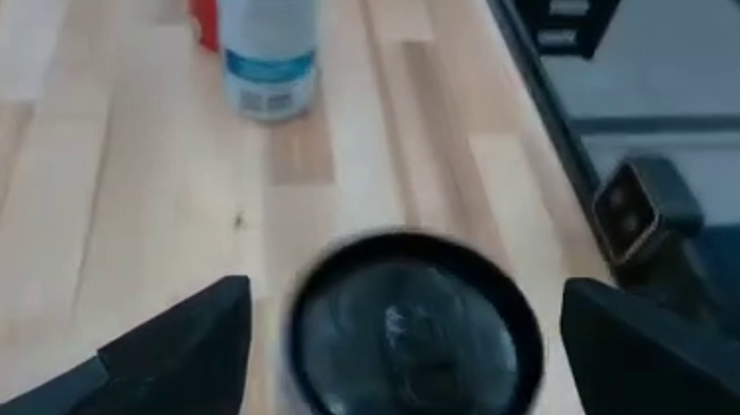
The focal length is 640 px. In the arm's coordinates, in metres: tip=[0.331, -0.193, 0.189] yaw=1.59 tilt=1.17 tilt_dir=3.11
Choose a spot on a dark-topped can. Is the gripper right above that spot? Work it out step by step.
Dark-topped can: pixel (414, 353)
Spot straight below the gripper: (384, 384)
Gap right in the picture ≈ 0.006 m
Gap up in the picture ≈ 0.007 m
Picture right, in the arm's axes = (cos(yaw), sin(yaw)) = (cos(1.59), sin(1.59)) = (-0.019, 1.000)
Picture up, in the arm's axes = (-sin(yaw), cos(yaw)) = (-1.000, -0.019)
Move = gap right × picture right + gap up × picture up = 0.006 × (-0.019, 1.000) + 0.007 × (-1.000, -0.019) = (-0.007, 0.006) m
Target = tip + move = (0.331, -0.193) + (-0.007, 0.006) = (0.324, -0.187) m
Length of the move = √((-0.007)² + 0.006²) = 0.009 m
Lined up (within 0.02 m)? 0.009 < 0.02, so yes
